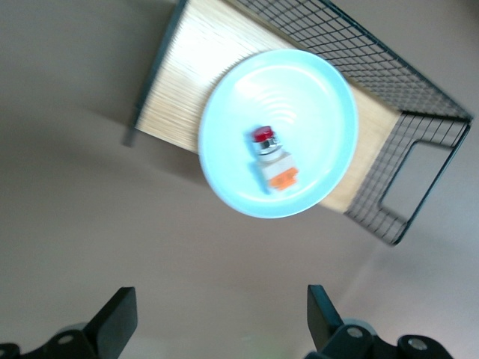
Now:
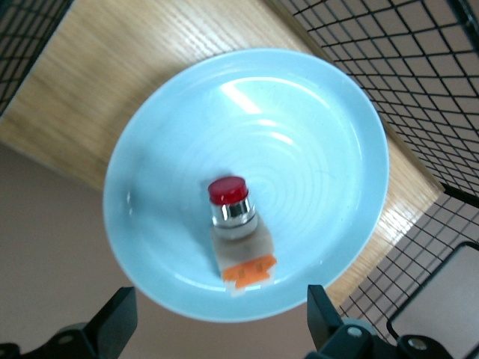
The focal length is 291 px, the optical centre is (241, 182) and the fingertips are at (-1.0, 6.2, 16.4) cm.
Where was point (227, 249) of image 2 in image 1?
[268, 167]
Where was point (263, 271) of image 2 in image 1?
[292, 178]
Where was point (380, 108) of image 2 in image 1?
[341, 69]
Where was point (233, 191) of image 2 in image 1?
[265, 132]
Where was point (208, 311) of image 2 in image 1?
[264, 212]
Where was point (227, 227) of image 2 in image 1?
[265, 154]
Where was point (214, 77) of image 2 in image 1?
[243, 74]
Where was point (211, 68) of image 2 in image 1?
[241, 69]
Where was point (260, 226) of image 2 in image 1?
[285, 151]
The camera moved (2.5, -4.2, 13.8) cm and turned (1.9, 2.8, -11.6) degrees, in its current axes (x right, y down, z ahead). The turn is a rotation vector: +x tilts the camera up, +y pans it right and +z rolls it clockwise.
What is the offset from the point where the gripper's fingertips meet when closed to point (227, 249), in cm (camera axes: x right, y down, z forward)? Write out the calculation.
In image 1: (268, 167)
Lens distortion: small
Without the rotation = (268, 167) rotated by (-1.9, -2.8, 11.6) degrees = (255, 181)
Parallax in y = 181 - 249 = -68 px
Pixels from centre = 181 - 182 = -1 px
Depth = (focal length * move down - pixels from centre * move ahead) / parallax = (291 * (-4.2) - (-1) * 13.8) / (-68) = (-1222.2 - (-13.8)) / (-68) = -1208.4 / (-68) = 17.8 cm
Right of the camera = (x - centre x) * depth / focal length = (227 - 241) * 17.8 / 291 = -0.9 cm
Down from the camera = (y - centre y) * depth / focal length = (249 - 182) * 17.8 / 291 = 4.1 cm
From the fingertips = (right, down, depth) - fingertips = (-0.9, 4.1, 17.8) - (-1.0, 6.2, 16.4) = (0.1, -2.1, 1.4) cm
Is that point where the fingertips would close? no
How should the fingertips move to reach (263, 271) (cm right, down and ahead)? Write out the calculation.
In image 1: (292, 178)
Lens distortion: small
Without the rotation = (292, 178) rotated by (-1.9, -2.8, 11.6) degrees = (276, 196)
Parallax in y = 196 - 271 = -75 px
Pixels from centre = 196 - 182 = 14 px
Depth = (focal length * move down - pixels from centre * move ahead) / parallax = (291 * (-4.2) - 14 * 13.8) / (-75) = (-1222.2 - 193.2) / (-75) = -1415.4 / (-75) = 18.9 cm
Right of the camera = (x - centre x) * depth / focal length = (263 - 241) * 18.9 / 291 = 1.4 cm
Down from the camera = (y - centre y) * depth / focal length = (271 - 182) * 18.9 / 291 = 5.8 cm
From the fingertips = (right, down, depth) - fingertips = (1.4, 5.8, 18.9) - (-1.0, 6.2, 16.4) = (2.4, -0.4, 2.5) cm
Is that point where the fingertips would close? no
